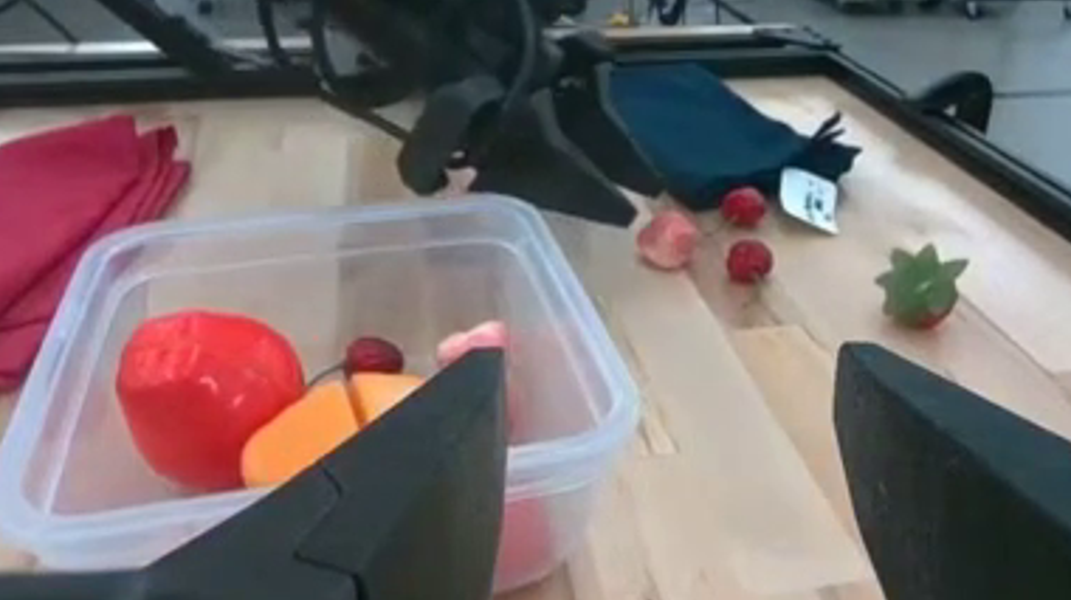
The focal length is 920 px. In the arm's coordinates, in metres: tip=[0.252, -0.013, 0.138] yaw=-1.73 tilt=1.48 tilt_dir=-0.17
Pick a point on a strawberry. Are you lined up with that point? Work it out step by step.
Strawberry: pixel (748, 257)
Where the gripper would land if it went straight down: below the picture
Gap right in the picture ≈ 0.081 m
Gap up in the picture ≈ 0.318 m
Picture right, in the arm's axes = (cos(yaw), sin(yaw)) = (cos(-1.73), sin(-1.73)) = (-0.159, -0.987)
Picture up, in the arm's axes = (-sin(yaw), cos(yaw)) = (0.987, -0.159)
Move = gap right × picture right + gap up × picture up = 0.081 × (-0.159, -0.987) + 0.318 × (0.987, -0.159) = (0.301, -0.131) m
Target = tip + move = (0.252, -0.013) + (0.301, -0.131) = (0.553, -0.144) m
Length of the move = √(0.301² + (-0.131)²) = 0.328 m
Lined up (within 0.02 m)? 0.328 ≥ 0.02, so no
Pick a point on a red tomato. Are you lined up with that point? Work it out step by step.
Red tomato: pixel (209, 367)
Where the gripper would land if it went straight down: below the picture
Gap right in the picture ≈ -0.125 m
Gap up in the picture ≈ 0.156 m
Picture right, in the arm's axes = (cos(yaw), sin(yaw)) = (cos(-1.73), sin(-1.73)) = (-0.159, -0.987)
Picture up, in the arm's axes = (-sin(yaw), cos(yaw)) = (0.987, -0.159)
Move = gap right × picture right + gap up × picture up = -0.125 × (-0.159, -0.987) + 0.156 × (0.987, -0.159) = (0.174, 0.099) m
Target = tip + move = (0.252, -0.013) + (0.174, 0.099) = (0.426, 0.086) m
Length of the move = √(0.174² + 0.099²) = 0.200 m
Lined up (within 0.02 m)? 0.200 ≥ 0.02, so no
